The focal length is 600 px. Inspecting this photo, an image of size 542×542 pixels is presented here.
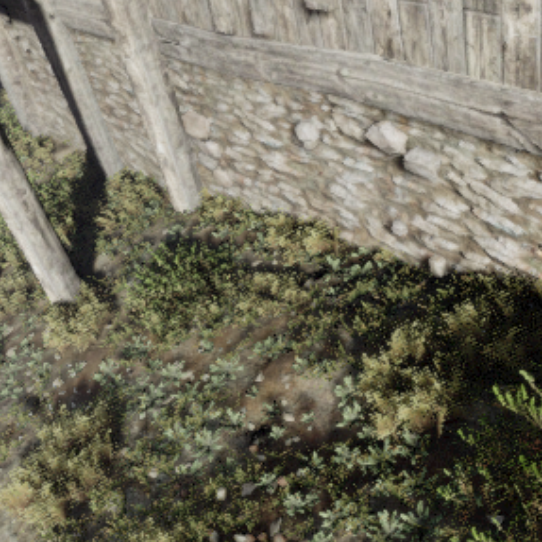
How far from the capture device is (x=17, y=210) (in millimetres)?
6207

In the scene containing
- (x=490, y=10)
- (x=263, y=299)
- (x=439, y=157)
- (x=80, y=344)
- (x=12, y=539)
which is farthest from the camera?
(x=80, y=344)

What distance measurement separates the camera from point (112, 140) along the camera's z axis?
8881 mm

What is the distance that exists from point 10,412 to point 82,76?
4566 mm

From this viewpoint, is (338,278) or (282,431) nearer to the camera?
(282,431)

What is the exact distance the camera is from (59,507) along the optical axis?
4.93 m

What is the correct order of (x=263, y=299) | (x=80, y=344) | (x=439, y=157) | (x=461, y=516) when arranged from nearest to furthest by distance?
1. (x=461, y=516)
2. (x=439, y=157)
3. (x=263, y=299)
4. (x=80, y=344)

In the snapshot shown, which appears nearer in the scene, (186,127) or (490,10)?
(490,10)

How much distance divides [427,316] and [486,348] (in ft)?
2.35

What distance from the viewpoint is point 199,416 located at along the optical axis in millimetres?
5299

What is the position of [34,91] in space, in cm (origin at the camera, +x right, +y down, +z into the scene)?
(-419, -319, 1016)

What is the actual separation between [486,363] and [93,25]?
5794mm

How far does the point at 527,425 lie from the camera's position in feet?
11.9

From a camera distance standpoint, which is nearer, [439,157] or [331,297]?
[439,157]

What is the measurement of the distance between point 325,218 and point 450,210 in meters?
1.60

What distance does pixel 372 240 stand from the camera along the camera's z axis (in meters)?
5.91

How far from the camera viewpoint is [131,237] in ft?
25.9

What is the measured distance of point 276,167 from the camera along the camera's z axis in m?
6.30

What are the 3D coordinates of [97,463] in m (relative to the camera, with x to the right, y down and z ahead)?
(-1.49, 1.62, 5.17)

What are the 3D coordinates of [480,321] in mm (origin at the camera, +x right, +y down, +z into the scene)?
(1508, 350, 4599)

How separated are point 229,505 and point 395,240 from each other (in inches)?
106

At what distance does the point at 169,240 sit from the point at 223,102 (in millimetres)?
2015

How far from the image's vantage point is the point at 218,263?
6.65 meters
